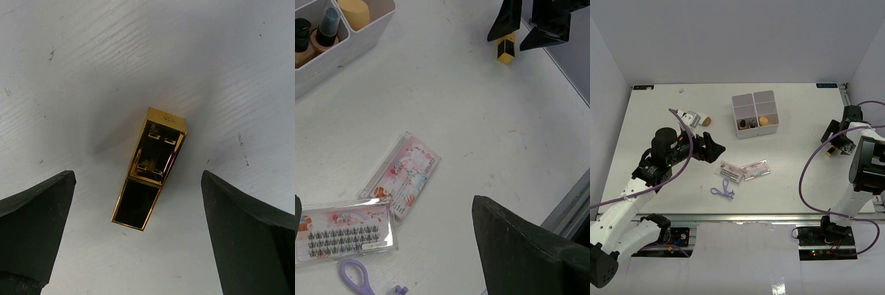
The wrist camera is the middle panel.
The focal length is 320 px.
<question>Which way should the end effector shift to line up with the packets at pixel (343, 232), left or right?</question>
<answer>left</answer>
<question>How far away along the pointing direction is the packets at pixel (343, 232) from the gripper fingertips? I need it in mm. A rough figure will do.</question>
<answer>88</answer>
